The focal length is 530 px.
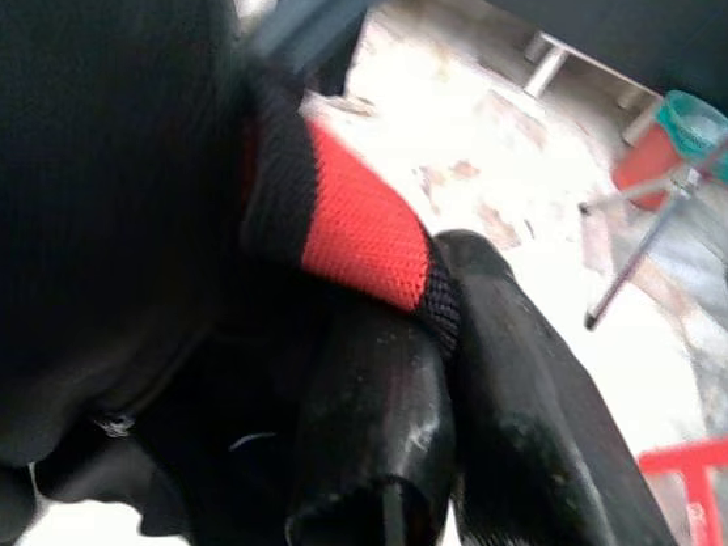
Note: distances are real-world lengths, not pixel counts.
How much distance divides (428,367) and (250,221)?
2.5 cm

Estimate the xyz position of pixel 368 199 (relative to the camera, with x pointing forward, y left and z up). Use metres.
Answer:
(0.060, -0.001, 0.008)

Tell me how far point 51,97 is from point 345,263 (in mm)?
36

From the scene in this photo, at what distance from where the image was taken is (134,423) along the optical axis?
0.351 feet

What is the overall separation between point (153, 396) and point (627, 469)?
8.2cm

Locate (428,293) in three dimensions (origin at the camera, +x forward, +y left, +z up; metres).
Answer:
(0.062, -0.008, -0.002)

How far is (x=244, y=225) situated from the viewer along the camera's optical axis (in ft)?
0.20

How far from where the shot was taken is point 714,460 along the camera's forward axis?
2.931 feet

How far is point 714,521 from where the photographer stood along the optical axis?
2.823ft

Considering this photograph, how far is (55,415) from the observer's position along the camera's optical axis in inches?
3.45

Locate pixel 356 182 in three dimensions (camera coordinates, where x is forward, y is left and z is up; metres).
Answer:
(0.060, 0.001, 0.010)

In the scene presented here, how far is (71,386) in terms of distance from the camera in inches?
3.22

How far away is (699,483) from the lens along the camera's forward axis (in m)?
0.90

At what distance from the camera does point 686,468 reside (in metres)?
0.92

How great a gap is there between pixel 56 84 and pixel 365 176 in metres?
0.03

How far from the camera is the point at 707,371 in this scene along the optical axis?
1.17 m
